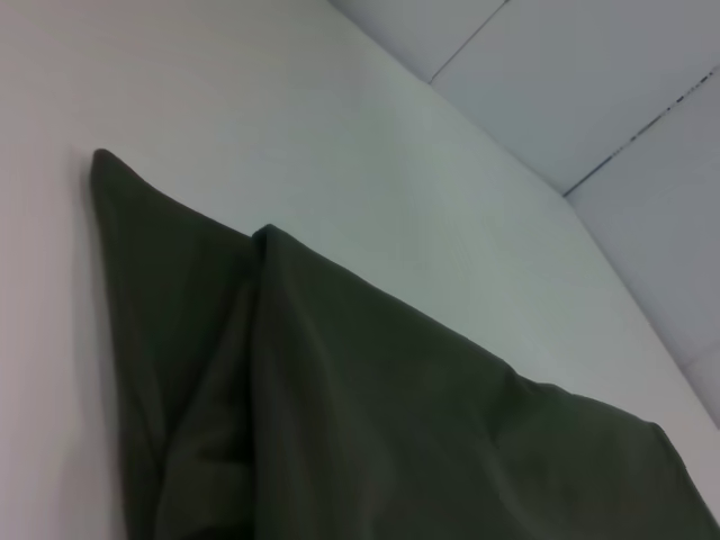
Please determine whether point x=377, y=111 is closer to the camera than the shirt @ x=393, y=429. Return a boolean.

false

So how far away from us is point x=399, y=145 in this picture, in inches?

That's 27.7 inches.

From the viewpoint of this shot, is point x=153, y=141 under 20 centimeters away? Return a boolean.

false

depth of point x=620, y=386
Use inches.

Approximately 27.8 inches.

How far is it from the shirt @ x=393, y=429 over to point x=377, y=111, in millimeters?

My estimate is 463 millimeters.

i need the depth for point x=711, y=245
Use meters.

It's about 1.031 meters away.

